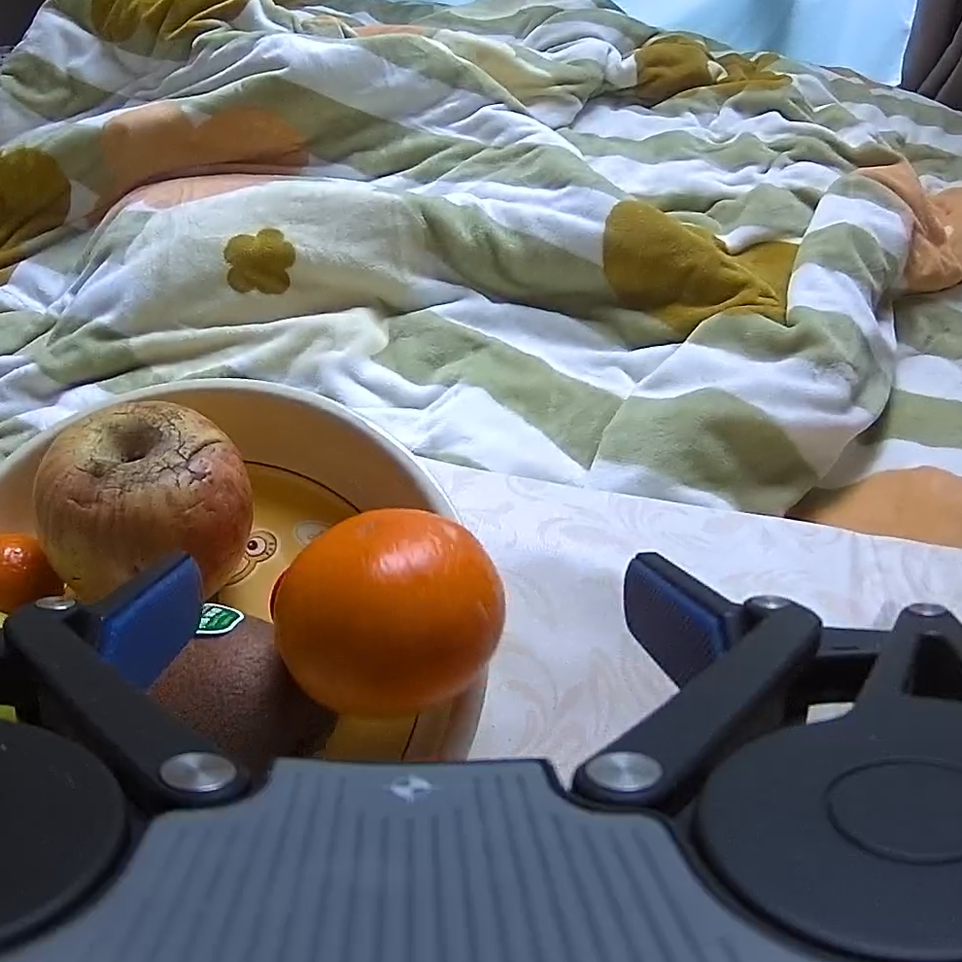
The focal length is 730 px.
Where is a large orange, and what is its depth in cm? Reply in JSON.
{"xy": [390, 610], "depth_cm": 15.7}
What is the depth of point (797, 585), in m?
0.221
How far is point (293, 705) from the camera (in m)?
0.172
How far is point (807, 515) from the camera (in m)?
0.415
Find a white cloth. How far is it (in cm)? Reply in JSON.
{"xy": [546, 694], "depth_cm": 20.6}
